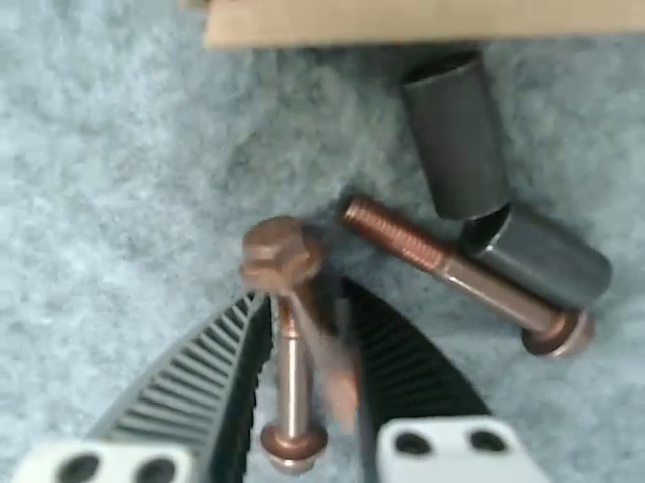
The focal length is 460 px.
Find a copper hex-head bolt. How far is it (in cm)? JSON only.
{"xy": [554, 332], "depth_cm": 11.7}
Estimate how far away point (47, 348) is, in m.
0.140
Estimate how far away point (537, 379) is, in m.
0.134
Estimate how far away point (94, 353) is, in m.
0.141
